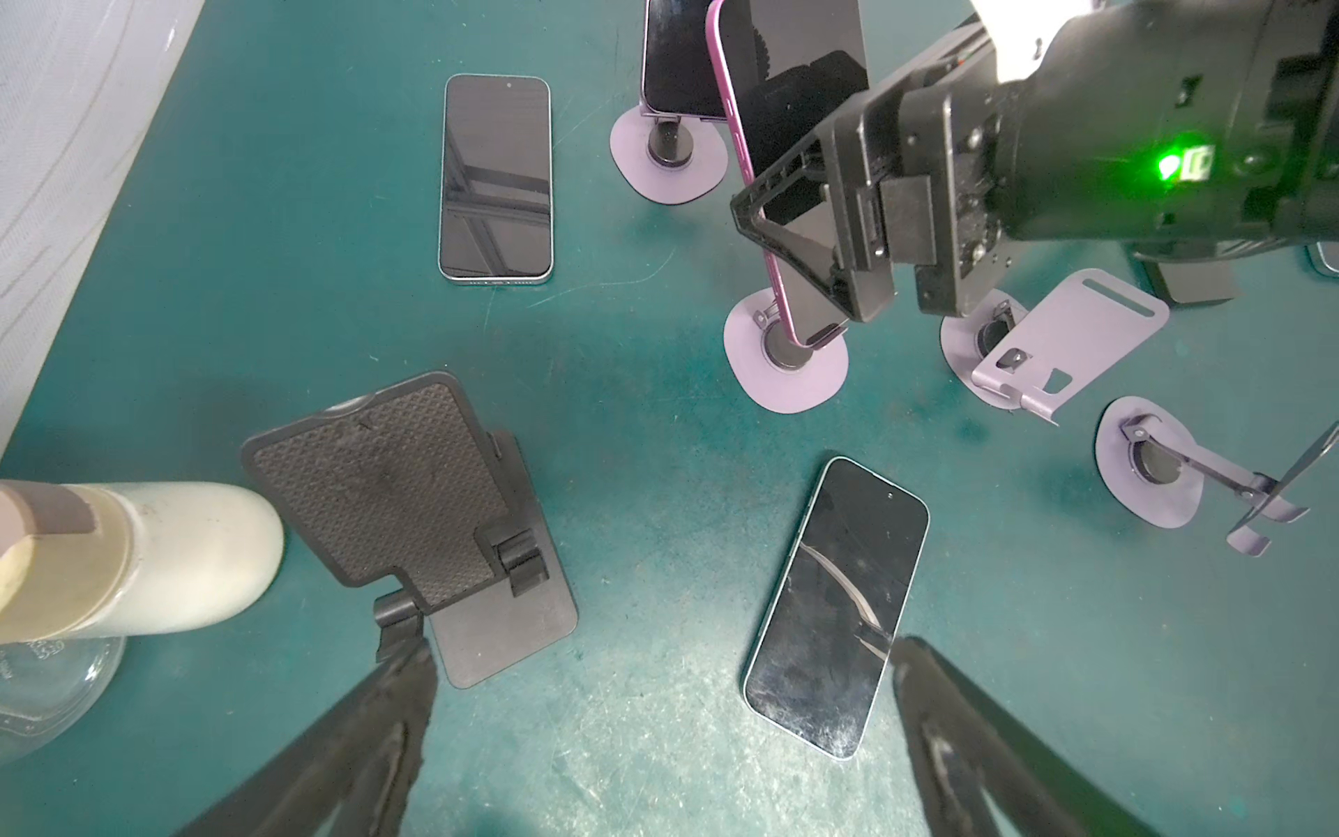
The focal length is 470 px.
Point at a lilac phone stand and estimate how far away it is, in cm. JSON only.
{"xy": [667, 152], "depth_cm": 33.7}
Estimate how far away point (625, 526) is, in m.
0.277
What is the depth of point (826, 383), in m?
0.314
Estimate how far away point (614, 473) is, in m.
0.284
